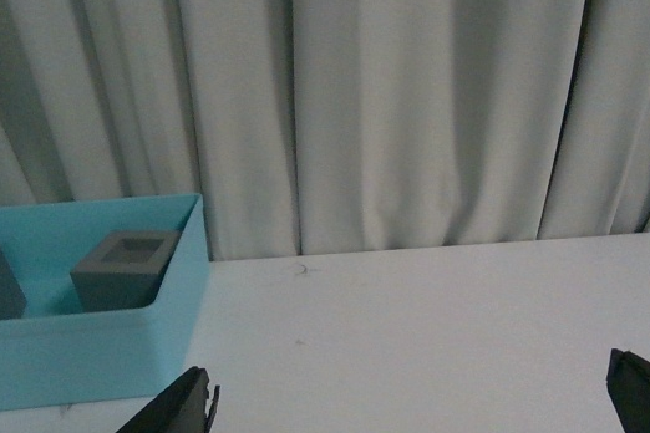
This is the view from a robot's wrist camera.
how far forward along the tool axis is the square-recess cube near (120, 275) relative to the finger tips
~0.329 meters.
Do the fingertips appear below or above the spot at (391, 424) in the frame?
Above.
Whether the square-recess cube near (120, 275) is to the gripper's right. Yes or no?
No.
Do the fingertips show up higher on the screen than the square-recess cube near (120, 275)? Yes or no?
No.
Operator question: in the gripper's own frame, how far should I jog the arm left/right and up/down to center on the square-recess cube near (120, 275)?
Left by 0.231 meters, down by 0.183 meters.
